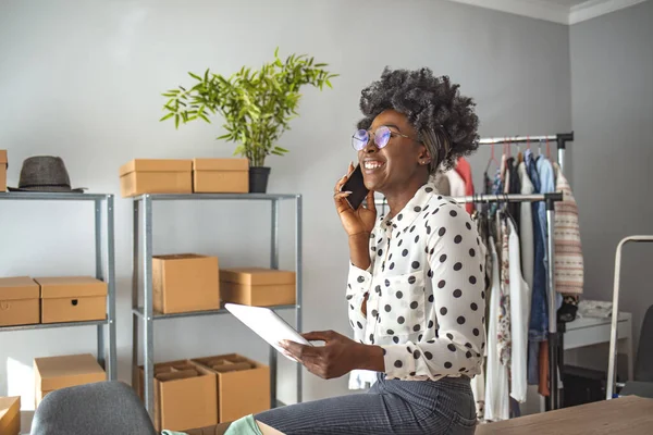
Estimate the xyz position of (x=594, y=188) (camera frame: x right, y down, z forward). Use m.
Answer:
(1.83, -0.20, 4.60)

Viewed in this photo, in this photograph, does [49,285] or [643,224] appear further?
[643,224]

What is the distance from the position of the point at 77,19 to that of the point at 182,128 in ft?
2.22

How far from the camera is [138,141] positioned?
126 inches

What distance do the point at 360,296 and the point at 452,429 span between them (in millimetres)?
426

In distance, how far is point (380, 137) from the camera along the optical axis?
172 centimetres

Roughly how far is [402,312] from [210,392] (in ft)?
5.06

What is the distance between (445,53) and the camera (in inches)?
165

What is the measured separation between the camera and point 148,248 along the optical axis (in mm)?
2760

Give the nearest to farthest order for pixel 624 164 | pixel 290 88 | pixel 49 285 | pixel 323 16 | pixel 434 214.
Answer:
pixel 434 214 → pixel 49 285 → pixel 290 88 → pixel 323 16 → pixel 624 164

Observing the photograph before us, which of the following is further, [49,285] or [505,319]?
[505,319]

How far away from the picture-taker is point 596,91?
4594mm

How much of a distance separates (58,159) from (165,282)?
2.15ft

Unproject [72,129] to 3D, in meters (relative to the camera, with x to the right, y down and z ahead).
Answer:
(-1.15, -0.40, 3.06)

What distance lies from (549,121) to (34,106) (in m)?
3.29

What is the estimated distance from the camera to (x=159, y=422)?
2.80 meters

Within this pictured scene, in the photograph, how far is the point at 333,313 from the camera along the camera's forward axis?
379 cm

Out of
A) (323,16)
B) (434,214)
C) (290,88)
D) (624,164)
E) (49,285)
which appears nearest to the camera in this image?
(434,214)

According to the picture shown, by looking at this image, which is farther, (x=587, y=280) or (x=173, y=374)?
(x=587, y=280)

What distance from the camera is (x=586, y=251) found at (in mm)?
4637

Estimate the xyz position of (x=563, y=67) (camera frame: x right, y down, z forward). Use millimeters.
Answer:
(1661, -1050, 4738)

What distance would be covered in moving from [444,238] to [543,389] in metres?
2.12

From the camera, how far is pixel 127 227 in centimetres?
320
